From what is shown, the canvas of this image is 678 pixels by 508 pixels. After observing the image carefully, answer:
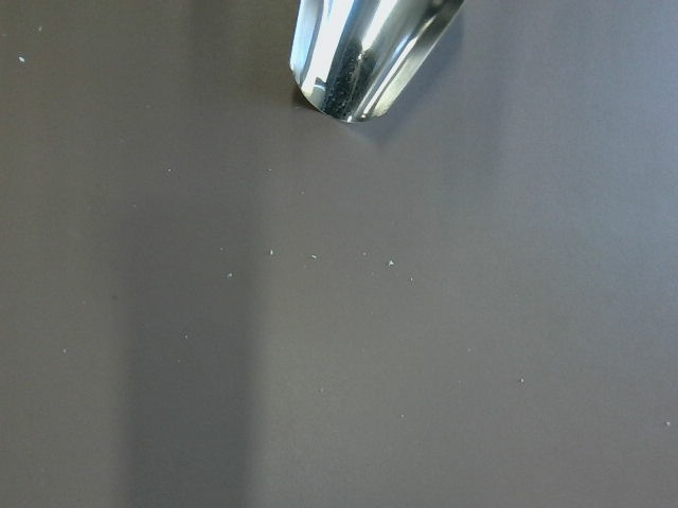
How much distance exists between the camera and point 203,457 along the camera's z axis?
328 mm

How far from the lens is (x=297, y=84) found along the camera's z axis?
309 millimetres

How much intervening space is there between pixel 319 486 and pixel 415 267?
6.36 inches

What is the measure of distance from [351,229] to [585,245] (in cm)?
15.1

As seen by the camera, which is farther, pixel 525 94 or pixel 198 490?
pixel 198 490

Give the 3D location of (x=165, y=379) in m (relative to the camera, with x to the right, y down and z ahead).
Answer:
(-0.115, 0.084, 0.324)

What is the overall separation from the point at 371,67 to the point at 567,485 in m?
0.302

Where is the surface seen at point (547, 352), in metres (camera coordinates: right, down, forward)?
(0.137, 0.066, 0.321)

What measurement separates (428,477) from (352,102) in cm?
25.1

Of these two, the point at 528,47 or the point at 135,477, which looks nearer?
the point at 528,47

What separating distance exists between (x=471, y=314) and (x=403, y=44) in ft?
0.569

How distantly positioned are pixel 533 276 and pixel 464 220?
0.190 ft

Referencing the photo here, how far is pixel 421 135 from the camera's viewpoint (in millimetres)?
311

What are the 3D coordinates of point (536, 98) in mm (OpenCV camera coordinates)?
(125, -97, 308)

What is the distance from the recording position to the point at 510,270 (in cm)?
31.7

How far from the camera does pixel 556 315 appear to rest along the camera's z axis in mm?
319

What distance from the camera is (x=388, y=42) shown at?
289 millimetres

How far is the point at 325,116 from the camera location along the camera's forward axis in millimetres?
311

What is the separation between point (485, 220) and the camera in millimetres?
314

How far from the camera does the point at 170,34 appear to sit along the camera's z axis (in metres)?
0.307
